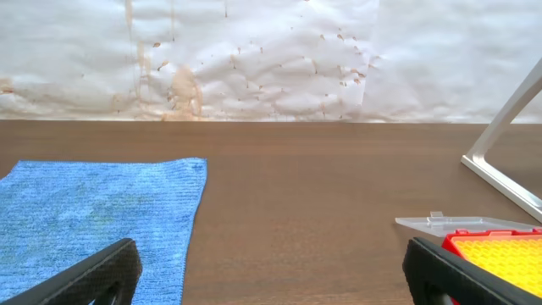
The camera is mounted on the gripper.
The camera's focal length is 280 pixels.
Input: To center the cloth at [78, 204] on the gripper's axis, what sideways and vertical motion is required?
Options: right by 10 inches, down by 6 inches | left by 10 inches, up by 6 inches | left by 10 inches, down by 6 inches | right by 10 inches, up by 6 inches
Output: left by 10 inches, down by 6 inches
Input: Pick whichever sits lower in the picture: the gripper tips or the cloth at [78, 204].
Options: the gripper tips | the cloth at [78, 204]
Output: the gripper tips
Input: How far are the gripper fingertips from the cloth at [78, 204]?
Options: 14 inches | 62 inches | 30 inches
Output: 14 inches
